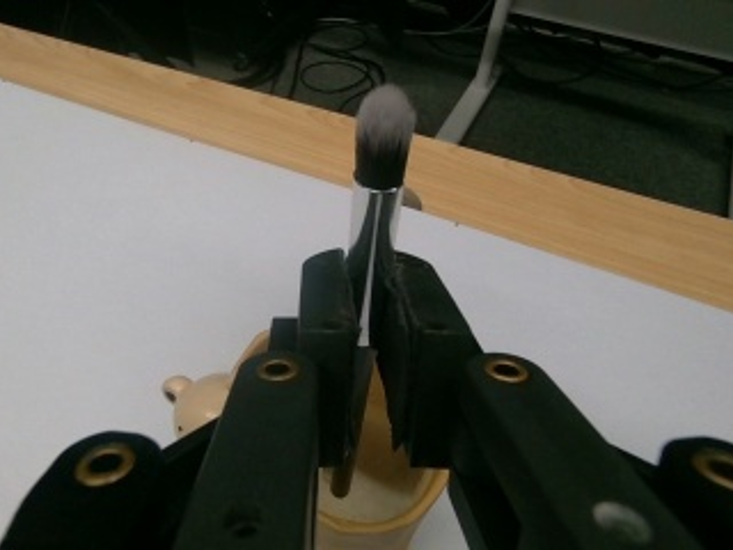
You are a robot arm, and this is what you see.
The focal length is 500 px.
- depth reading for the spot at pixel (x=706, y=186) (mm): 1426
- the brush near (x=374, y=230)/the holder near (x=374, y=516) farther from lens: holder
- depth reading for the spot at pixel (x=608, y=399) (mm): 250
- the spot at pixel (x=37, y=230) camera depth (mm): 299
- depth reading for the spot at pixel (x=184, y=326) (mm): 262
